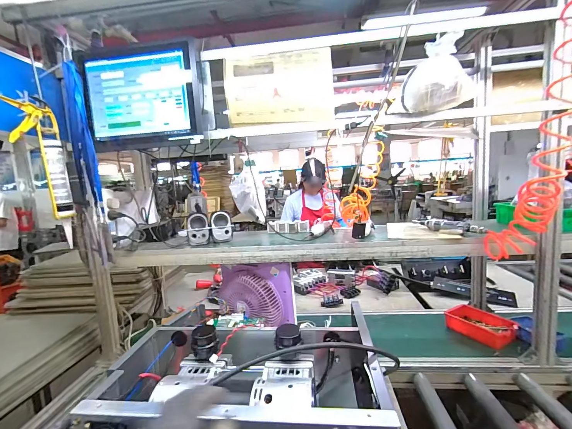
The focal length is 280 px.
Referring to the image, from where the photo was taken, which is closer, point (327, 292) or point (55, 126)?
point (55, 126)

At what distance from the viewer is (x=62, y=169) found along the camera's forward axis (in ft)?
2.582

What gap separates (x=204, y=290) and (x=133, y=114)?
1130 mm

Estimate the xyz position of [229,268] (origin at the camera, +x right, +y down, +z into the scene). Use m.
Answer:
(-0.219, 0.212, 1.080)

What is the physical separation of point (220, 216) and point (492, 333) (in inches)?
40.61

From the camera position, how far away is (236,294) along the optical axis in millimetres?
1034

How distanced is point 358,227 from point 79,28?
1070mm

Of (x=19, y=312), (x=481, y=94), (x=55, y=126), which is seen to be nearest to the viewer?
(x=55, y=126)

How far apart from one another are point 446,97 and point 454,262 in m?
1.097

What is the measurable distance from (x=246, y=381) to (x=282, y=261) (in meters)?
0.471

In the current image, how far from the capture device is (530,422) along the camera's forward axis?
0.831 metres

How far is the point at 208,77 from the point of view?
33.74 inches

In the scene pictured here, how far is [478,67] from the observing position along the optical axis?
1.130 metres

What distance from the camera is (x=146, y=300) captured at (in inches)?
54.91

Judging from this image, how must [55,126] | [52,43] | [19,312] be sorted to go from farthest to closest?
1. [19,312]
2. [52,43]
3. [55,126]

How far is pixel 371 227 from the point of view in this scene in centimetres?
103.5

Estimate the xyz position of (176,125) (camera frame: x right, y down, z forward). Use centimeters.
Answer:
(-32.2, -26.2, 81.5)

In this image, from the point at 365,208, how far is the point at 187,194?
1.005 metres

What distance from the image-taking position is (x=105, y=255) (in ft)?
2.628

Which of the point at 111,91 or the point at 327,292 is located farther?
the point at 327,292

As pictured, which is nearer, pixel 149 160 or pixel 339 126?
pixel 339 126

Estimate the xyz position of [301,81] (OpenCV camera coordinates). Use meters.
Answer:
(0.042, -0.374, 0.780)

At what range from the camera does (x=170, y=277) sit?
78.86 inches
